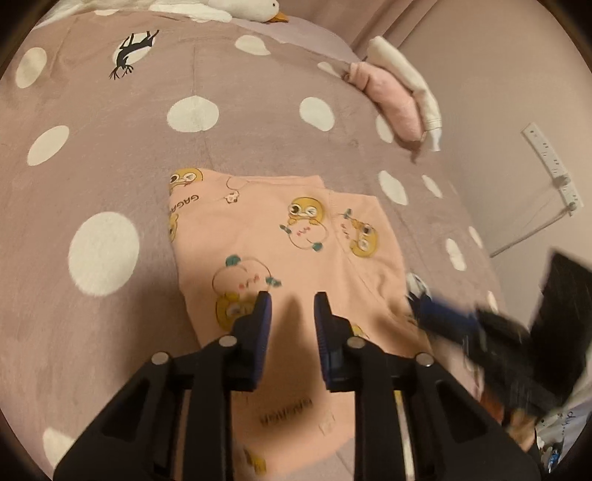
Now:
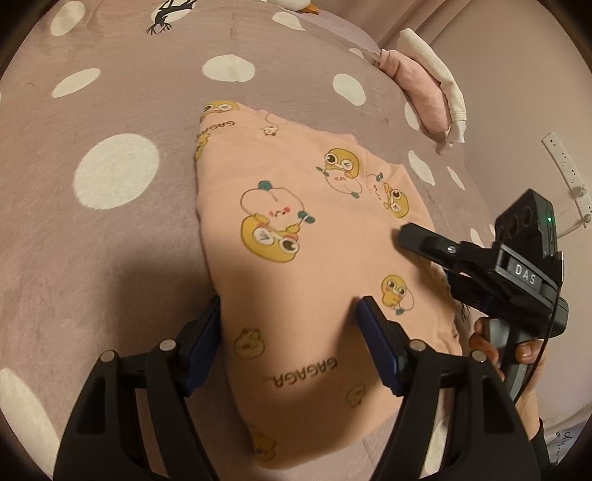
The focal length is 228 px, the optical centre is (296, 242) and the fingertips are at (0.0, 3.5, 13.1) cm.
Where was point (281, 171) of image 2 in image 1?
[246, 240]
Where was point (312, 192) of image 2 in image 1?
[276, 255]
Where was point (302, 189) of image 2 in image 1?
[267, 254]
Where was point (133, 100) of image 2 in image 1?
[105, 169]
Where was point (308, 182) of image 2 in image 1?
[272, 245]
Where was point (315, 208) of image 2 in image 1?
[280, 271]
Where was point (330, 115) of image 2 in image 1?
[295, 152]
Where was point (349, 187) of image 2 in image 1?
[312, 238]
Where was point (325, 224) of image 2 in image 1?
[290, 285]
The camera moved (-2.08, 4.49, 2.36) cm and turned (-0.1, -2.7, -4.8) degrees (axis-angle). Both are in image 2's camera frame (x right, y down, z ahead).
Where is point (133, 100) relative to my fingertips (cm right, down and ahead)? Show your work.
Same point in image 1: (105, 169)
Lens distortion: too large to triangulate
Depth by eye ≈ 13.9 cm
Right of the camera ≈ -15.2 cm
Down from the camera ≈ -13.3 cm
From the fingertips = (right, down, depth) - fingertips = (-15.2, -13.3, 13.9) - (0.0, 3.5, 13.1) = (-15.2, -16.8, 0.8) cm
Is that point where the fingertips would close? no
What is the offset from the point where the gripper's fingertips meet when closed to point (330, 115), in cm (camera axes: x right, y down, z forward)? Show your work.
Same point in image 1: (295, 152)
Lens distortion: too large to triangulate
Depth by eye ≈ 25.7 cm
Right of the camera ≈ 4.4 cm
Down from the camera ≈ -16.4 cm
From the fingertips = (right, down, depth) - fingertips = (4.4, -16.4, 25.7) - (0.0, 3.5, 13.1) = (4.4, -19.9, 12.6) cm
Is that point where the fingertips would close? no
